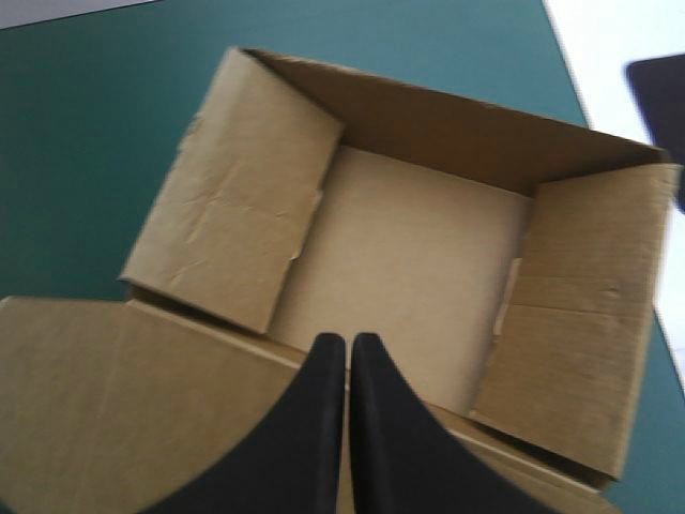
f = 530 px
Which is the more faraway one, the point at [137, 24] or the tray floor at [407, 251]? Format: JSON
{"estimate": "point at [137, 24]"}
